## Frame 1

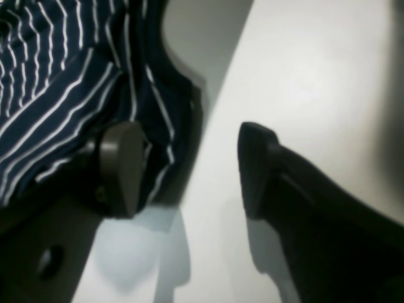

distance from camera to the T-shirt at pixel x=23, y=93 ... 28.8cm
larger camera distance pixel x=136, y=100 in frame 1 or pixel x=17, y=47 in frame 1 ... pixel x=17, y=47 in frame 1
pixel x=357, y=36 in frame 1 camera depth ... 15.1cm
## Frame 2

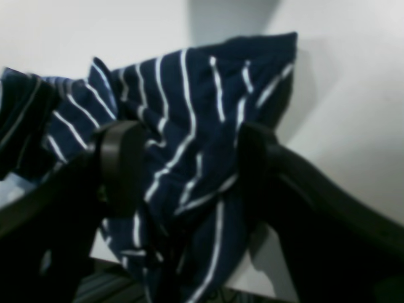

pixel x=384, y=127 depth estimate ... 13.7cm
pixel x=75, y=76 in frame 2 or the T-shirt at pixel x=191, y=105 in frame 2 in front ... the T-shirt at pixel x=191, y=105 in frame 2
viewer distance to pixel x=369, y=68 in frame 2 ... 14.3cm
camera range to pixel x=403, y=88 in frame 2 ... 13.5cm
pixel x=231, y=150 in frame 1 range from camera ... 16.5cm
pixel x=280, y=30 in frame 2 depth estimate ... 17.1cm
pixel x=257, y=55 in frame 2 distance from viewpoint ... 15.2cm
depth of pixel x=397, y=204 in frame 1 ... 12.3cm
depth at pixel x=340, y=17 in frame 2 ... 15.3cm
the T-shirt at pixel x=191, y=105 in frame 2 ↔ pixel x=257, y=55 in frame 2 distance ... 5.4cm
